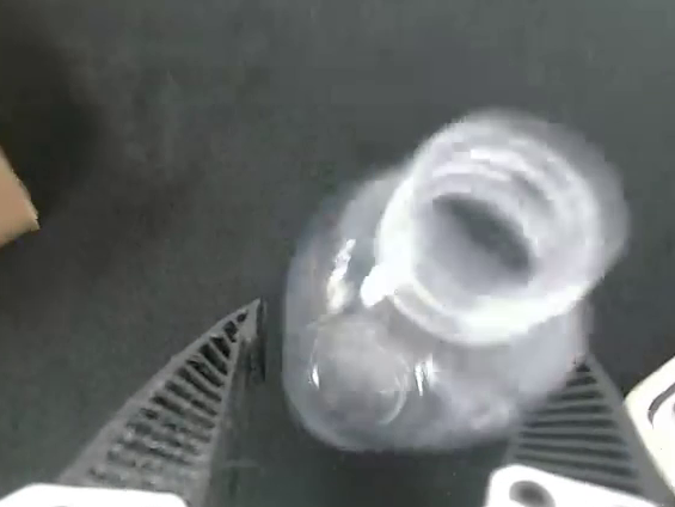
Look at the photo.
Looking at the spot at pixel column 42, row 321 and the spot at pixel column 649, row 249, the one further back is the spot at pixel column 649, row 249.
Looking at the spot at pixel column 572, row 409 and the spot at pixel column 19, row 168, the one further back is the spot at pixel column 19, row 168.
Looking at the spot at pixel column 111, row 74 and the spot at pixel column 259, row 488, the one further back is the spot at pixel column 111, row 74.
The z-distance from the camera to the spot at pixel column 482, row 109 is 7.8 in.
